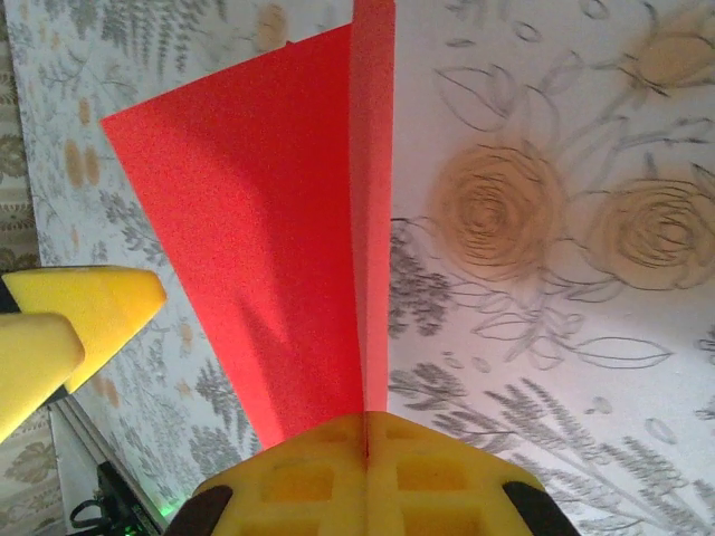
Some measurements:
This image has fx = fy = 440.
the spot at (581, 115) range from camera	4 inches
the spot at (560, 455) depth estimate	5 inches
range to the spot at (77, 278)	7 inches
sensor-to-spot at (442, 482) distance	3 inches
